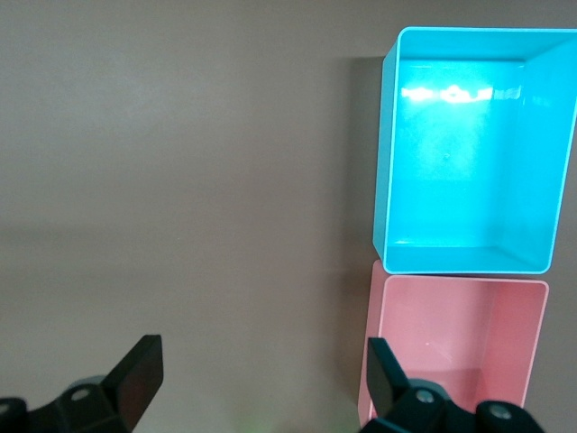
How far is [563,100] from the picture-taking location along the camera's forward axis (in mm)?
467

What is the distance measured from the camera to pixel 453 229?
0.585 m

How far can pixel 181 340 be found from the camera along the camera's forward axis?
618 millimetres

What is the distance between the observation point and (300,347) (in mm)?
625

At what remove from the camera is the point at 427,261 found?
527 millimetres

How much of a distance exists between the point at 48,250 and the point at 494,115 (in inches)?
30.01

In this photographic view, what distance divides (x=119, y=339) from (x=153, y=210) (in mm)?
247

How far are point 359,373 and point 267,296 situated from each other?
227 millimetres

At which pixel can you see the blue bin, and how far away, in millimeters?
(388, 163), 471 millimeters

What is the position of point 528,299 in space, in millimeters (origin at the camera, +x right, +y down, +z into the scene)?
(365, 125, 530)

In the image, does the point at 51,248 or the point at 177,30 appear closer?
the point at 177,30

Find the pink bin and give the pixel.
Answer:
(437, 329)

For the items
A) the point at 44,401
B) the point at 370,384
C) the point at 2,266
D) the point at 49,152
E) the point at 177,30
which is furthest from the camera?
the point at 44,401

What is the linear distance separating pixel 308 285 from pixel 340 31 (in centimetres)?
40.6

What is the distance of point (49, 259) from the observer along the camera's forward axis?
1.912ft

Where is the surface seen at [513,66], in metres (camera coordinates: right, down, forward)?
(0.344, -0.234, 0.534)

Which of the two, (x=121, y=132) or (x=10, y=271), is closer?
(x=121, y=132)

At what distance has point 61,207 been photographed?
565 mm

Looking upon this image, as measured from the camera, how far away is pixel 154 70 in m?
0.525
